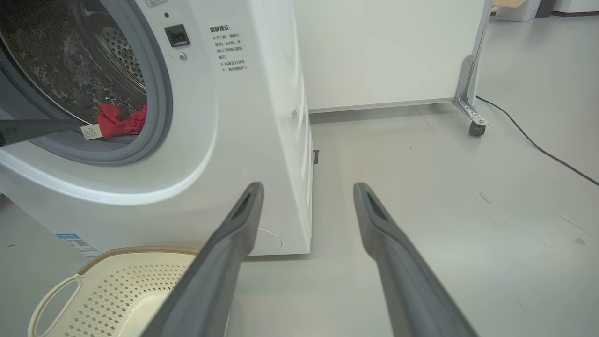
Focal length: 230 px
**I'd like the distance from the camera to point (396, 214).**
Roughly 54.9 cm.

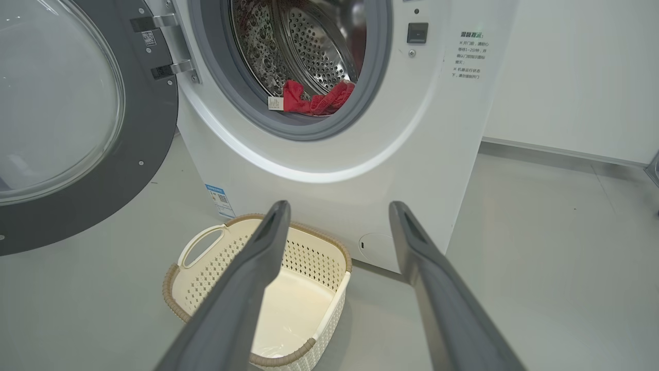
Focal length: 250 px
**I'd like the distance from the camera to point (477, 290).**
Roughly 49.1 cm.

